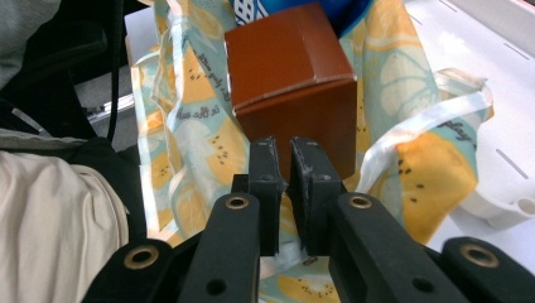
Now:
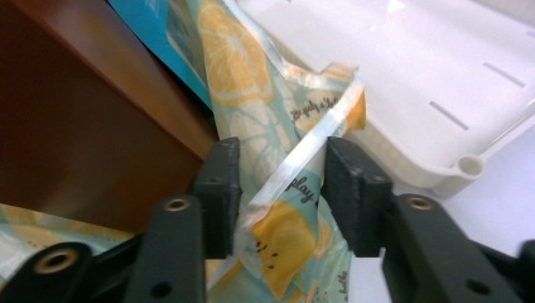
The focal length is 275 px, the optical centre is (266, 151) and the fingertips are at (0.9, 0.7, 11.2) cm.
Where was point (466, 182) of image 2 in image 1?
[522, 218]
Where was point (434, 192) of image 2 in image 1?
[489, 222]
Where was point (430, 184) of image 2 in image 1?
[488, 215]
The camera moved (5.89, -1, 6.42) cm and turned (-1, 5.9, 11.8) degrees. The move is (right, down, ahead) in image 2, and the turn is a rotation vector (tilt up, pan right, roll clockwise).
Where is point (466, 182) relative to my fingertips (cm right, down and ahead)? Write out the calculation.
In image 1: (522, 218)
Lens distortion: small
With the camera's turn undone = (522, 218) rotated by (1, -5.9, -11.8) degrees = (480, 161)
Parallax in y = 161 − 182 = -21 px
Pixels from centre = 161 − 151 = 10 px
Depth = (focal length × move down − pixels from centre × move ahead) ÷ parallax = (275 × (-1) − 10 × 6.42) ÷ (-21) = (-275 − 64.2) ÷ (-21) = -339.2 ÷ (-21) = 16.2 cm
Right of the camera = (x − centre x) × depth ÷ focal length = (466 − 266) × 16.2 ÷ 275 = 11.8 cm
Down from the camera = (y − centre y) × depth ÷ focal length = (182 − 151) × 16.2 ÷ 275 = 1.8 cm
From the fingertips = (right, down, depth) − fingertips = (11.8, 1.8, 16.2) − (0.9, 0.7, 11.2) = (10.9, 1.1, 5.0) cm
Between the fingers? no
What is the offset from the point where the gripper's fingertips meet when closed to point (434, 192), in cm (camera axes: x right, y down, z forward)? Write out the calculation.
In image 1: (489, 222)
Lens distortion: small
With the camera's turn undone = (489, 222) rotated by (1, -5.9, -11.8) degrees = (453, 171)
Parallax in y = 171 − 192 = -21 px
Pixels from centre = 171 − 151 = 20 px
Depth = (focal length × move down − pixels from centre × move ahead) ÷ parallax = (275 × (-1) − 20 × 6.42) ÷ (-21) = (-275 − 128.4) ÷ (-21) = -403.4 ÷ (-21) = 19.2 cm
Right of the camera = (x − centre x) × depth ÷ focal length = (434 − 266) × 19.2 ÷ 275 = 11.7 cm
Down from the camera = (y − centre y) × depth ÷ focal length = (192 − 151) × 19.2 ÷ 275 = 2.9 cm
From the fingertips = (right, down, depth) − fingertips = (11.7, 2.9, 19.2) − (0.9, 0.7, 11.2) = (10.8, 2.2, 8.0) cm
Between the fingers? no
